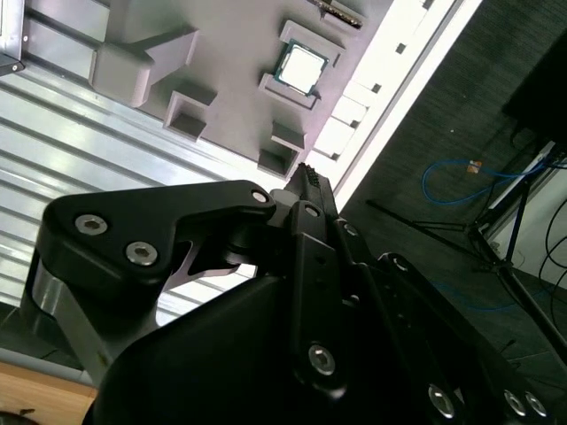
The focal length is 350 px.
Which of the spot at (548, 262) or the spot at (469, 338) is the shorter distance from the camera?
the spot at (469, 338)
Would you say the spot at (331, 225) is behind the spot at (503, 66), depth-wise, from the camera's view?
no
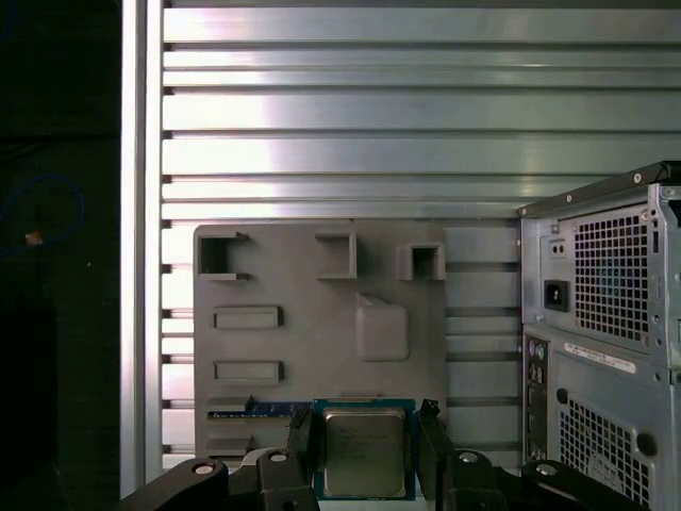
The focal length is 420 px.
Which of the spot at (60, 396) or the spot at (254, 178) is the shorter distance from the camera?
the spot at (254, 178)
Would you say the spot at (92, 461) is behind the spot at (183, 199), depth-wise, from the camera's view?
yes
